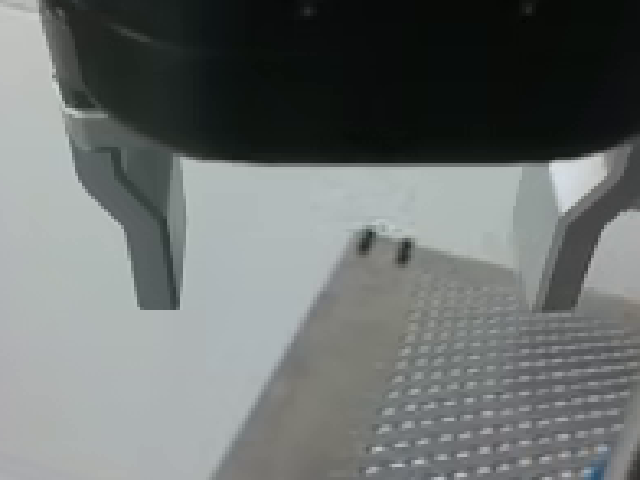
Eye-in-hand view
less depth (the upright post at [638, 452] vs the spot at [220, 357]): the upright post at [638, 452]
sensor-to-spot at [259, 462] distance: 0.44 m
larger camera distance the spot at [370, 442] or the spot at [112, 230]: the spot at [112, 230]
